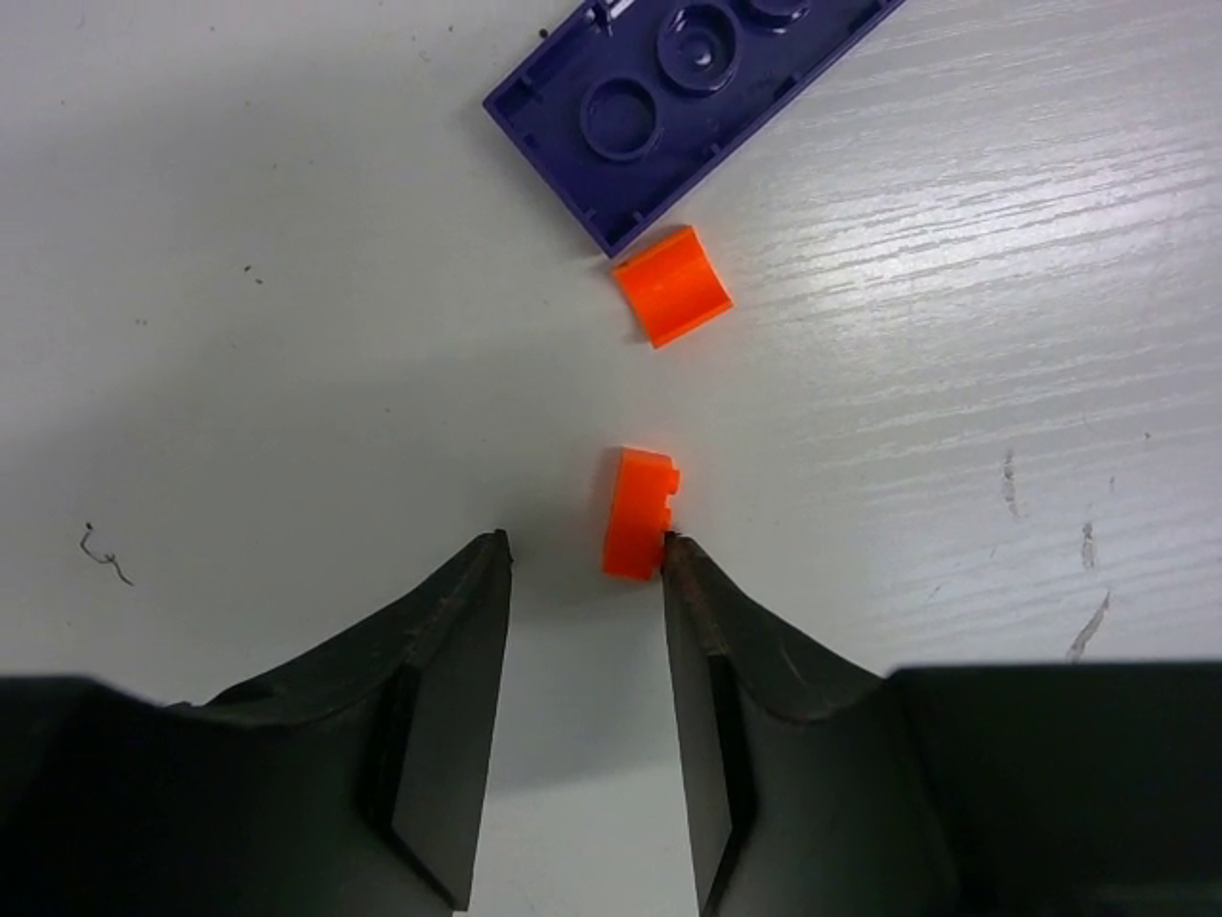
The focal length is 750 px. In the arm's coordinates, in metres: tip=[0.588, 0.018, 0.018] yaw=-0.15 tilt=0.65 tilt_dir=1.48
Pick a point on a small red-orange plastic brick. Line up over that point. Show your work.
Small red-orange plastic brick: at (646, 482)
Going straight down, the gripper lands at: (585, 549)
Offset right in the picture ~ 0.012 m
Offset up in the picture ~ 0.015 m
Picture right, in the arm's axes = (cos(yaw), sin(yaw)) = (cos(-0.15), sin(-0.15)) = (0.989, -0.149)
Picture up, in the arm's axes = (-sin(yaw), cos(yaw)) = (0.149, 0.989)
Move = offset right * picture right + offset up * picture up = 0.012 * (0.989, -0.149) + 0.015 * (0.149, 0.989) = (0.014, 0.013) m
Target = tip + move = (0.588, 0.018) + (0.014, 0.013) = (0.602, 0.031) m
Distance to move = sqrt(0.014**2 + 0.013**2) = 0.019 m
Lined up before the move (within 0.02 m)? 0.019 < 0.02, so yes
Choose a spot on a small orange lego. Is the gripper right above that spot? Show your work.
Small orange lego: at (673, 287)
Going straight down, the gripper lands at: (585, 549)
Offset right in the picture ~ 0.017 m
Offset up in the picture ~ 0.051 m
Picture right, in the arm's axes = (cos(yaw), sin(yaw)) = (cos(-0.15), sin(-0.15)) = (0.989, -0.149)
Picture up, in the arm's axes = (-sin(yaw), cos(yaw)) = (0.149, 0.989)
Move = offset right * picture right + offset up * picture up = 0.017 * (0.989, -0.149) + 0.051 * (0.149, 0.989) = (0.024, 0.048) m
Target = tip + move = (0.588, 0.018) + (0.024, 0.048) = (0.612, 0.066) m
Distance to move = sqrt(0.024**2 + 0.048**2) = 0.054 m
Lined up (within 0.02 m)? 0.054 >= 0.02, so no
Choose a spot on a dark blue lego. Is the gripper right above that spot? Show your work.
Dark blue lego: at (642, 90)
Going straight down, the gripper lands at: (585, 549)
Offset right in the picture ~ 0.012 m
Offset up in the picture ~ 0.082 m
Picture right, in the arm's axes = (cos(yaw), sin(yaw)) = (cos(-0.15), sin(-0.15)) = (0.989, -0.149)
Picture up, in the arm's axes = (-sin(yaw), cos(yaw)) = (0.149, 0.989)
Move = offset right * picture right + offset up * picture up = 0.012 * (0.989, -0.149) + 0.082 * (0.149, 0.989) = (0.024, 0.079) m
Target = tip + move = (0.588, 0.018) + (0.024, 0.079) = (0.612, 0.097) m
Distance to move = sqrt(0.024**2 + 0.079**2) = 0.083 m
Lined up (within 0.02 m)? 0.083 >= 0.02, so no
